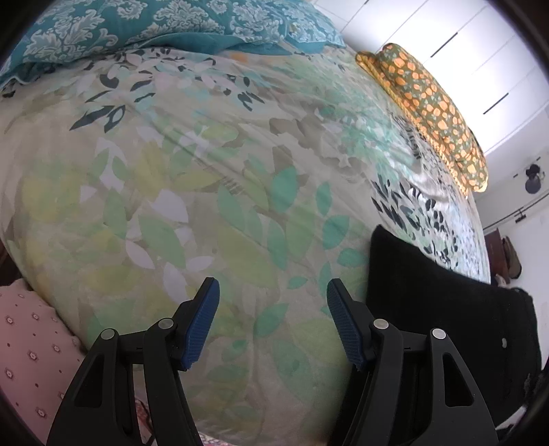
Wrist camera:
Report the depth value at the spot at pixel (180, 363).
That's 58 mm.
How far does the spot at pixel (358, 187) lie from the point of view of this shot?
That's 304 mm.
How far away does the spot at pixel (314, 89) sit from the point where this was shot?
Roughly 390 mm from the viewpoint.
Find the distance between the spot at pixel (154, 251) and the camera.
It's roughly 140 mm from the lens.
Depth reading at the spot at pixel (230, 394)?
It's roughly 115 mm from the lens.
